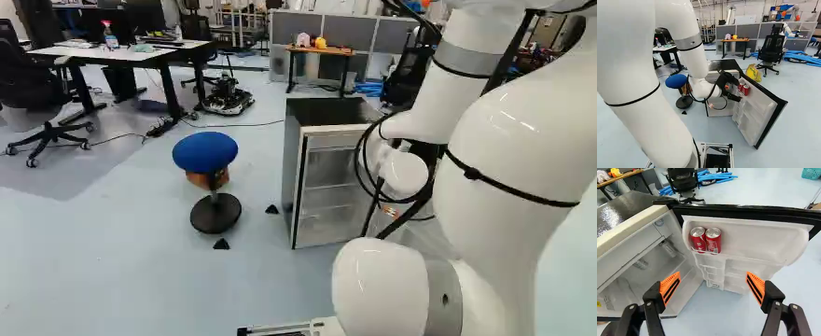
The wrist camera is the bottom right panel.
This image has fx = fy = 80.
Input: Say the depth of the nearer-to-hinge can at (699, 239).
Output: 0.30 m.
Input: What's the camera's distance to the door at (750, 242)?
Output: 0.31 m.
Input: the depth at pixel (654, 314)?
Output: 0.09 m.
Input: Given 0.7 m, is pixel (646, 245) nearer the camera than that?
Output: Yes.
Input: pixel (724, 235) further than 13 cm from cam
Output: Yes.
